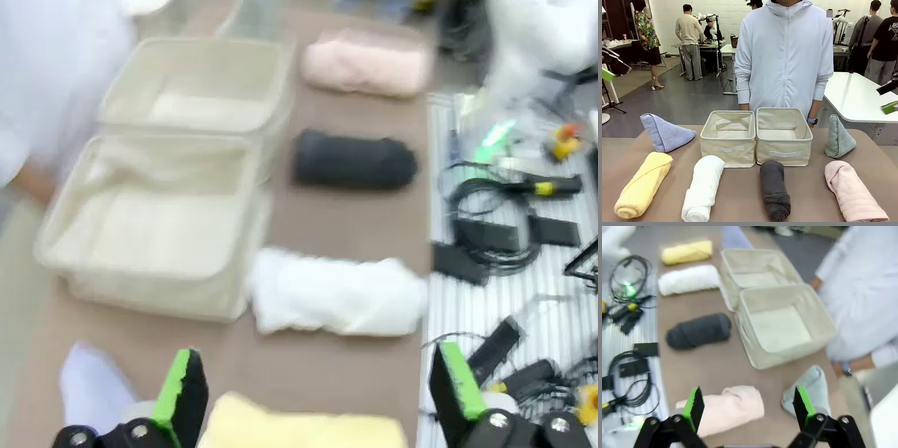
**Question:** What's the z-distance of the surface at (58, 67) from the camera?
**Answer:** ~61.4 cm

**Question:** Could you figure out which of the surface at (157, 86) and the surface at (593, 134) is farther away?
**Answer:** the surface at (593, 134)

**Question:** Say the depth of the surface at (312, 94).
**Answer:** ~80.7 cm

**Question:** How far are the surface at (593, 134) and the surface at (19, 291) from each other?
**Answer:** ~212.7 cm

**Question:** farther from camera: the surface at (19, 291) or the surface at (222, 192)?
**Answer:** the surface at (19, 291)

